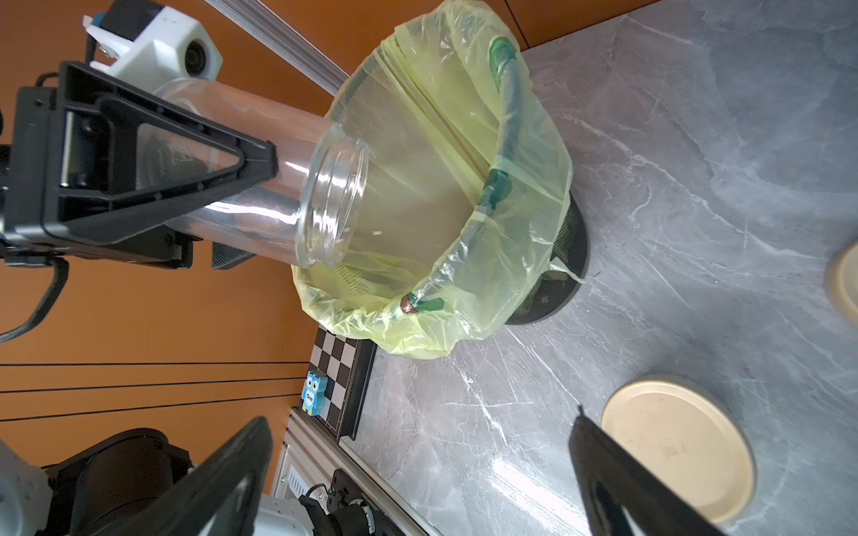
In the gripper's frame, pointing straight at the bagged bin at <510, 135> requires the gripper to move up.
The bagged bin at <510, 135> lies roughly 14.0 centimeters from the fingertips.
